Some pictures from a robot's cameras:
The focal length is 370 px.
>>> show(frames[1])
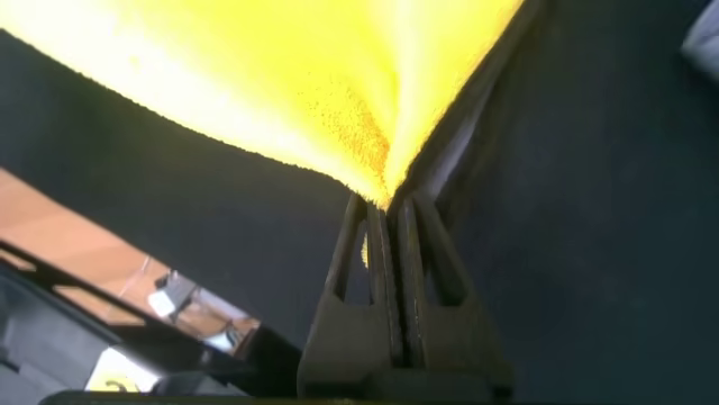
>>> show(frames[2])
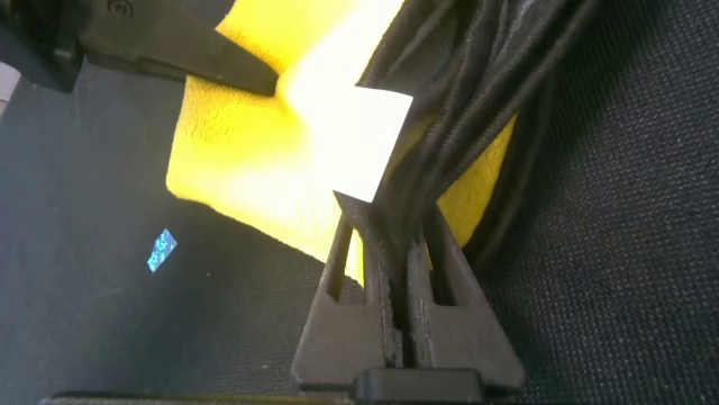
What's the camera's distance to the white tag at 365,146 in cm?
Roughly 9.7 centimetres.

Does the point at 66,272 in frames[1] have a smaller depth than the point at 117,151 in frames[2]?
No.

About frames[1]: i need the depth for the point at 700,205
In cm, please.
Roughly 18.9 centimetres.

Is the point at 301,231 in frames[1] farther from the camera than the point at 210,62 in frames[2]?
Yes.

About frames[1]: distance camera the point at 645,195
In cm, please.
Roughly 19.3 centimetres.

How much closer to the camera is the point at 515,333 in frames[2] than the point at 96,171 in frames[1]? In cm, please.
14.7 centimetres.

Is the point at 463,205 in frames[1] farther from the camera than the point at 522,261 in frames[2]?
Yes.

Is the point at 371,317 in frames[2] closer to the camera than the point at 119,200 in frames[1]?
Yes.

